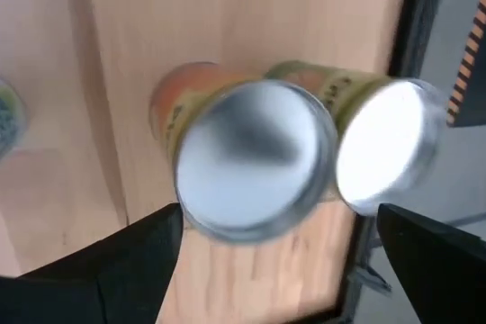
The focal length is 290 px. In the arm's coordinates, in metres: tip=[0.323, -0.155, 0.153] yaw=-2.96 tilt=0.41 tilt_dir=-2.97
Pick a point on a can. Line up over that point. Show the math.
Can: at (244, 129)
Going straight down, the gripper lands at: (274, 202)
Error right in the picture ≈ -0.011 m
Error up in the picture ≈ 0.032 m
Picture right, in the arm's axes = (cos(yaw), sin(yaw)) = (cos(-2.96), sin(-2.96)) = (-0.984, -0.181)
Picture up, in the arm's axes = (-sin(yaw), cos(yaw)) = (0.181, -0.984)
Move = error right * picture right + error up * picture up = -0.011 * (-0.984, -0.181) + 0.032 * (0.181, -0.984) = (0.017, -0.029) m
Goal = tip + move = (0.323, -0.155) + (0.017, -0.029) = (0.340, -0.184) m
Distance to move = sqrt(0.017^2 + (-0.029)^2) = 0.034 m
Lined up to begin with (within 0.02 m)? 0.034 >= 0.02, so no
